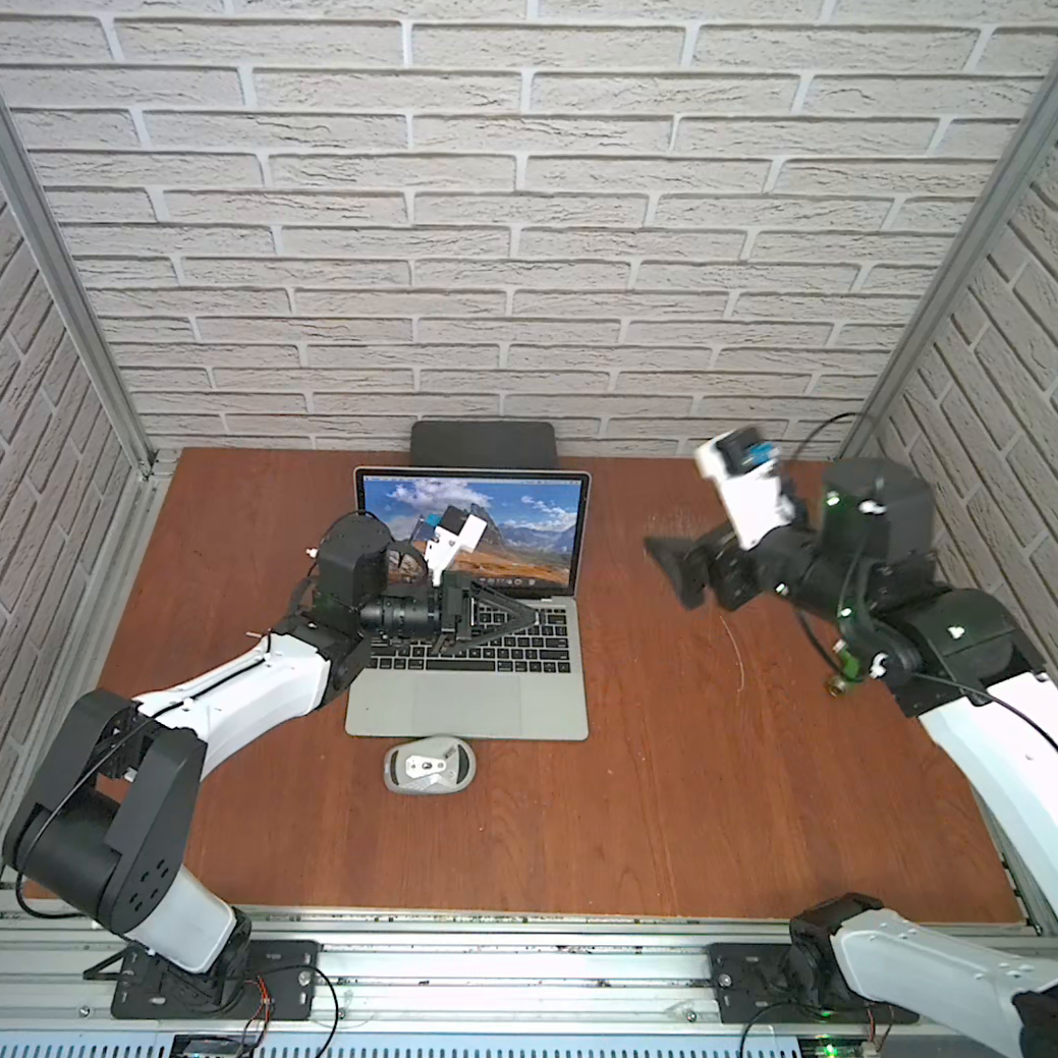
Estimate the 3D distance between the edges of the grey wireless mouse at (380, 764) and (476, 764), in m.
0.112
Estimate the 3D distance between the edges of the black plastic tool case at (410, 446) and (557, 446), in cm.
23.7
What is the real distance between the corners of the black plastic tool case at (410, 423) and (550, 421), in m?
0.228
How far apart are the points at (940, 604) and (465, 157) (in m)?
0.712
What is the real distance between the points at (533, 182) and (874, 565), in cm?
64.3
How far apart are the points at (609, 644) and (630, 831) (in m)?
0.251
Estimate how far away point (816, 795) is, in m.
0.885
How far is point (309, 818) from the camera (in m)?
0.862
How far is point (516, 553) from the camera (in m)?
1.000
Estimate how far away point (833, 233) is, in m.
0.966
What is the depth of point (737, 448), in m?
0.567
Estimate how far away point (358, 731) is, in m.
0.916
